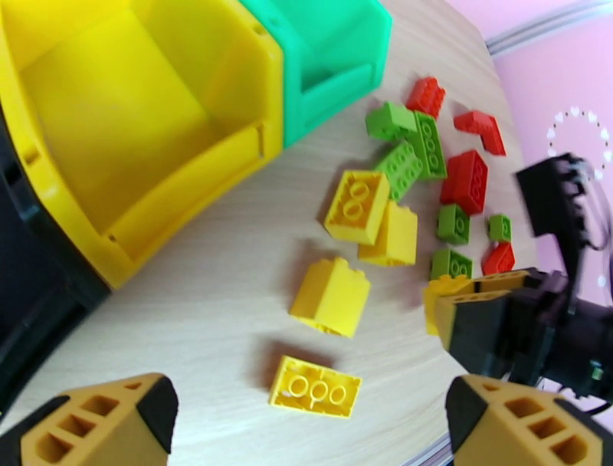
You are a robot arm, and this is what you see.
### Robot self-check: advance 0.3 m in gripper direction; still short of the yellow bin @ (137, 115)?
Nope.

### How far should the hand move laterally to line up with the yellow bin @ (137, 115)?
106 mm to the left, more or less.

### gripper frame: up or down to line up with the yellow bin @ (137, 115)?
Shift up.

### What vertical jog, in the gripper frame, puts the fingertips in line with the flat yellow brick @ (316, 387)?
The gripper should go 89 mm down.

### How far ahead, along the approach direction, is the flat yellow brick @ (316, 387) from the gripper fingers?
Roughly 69 mm.

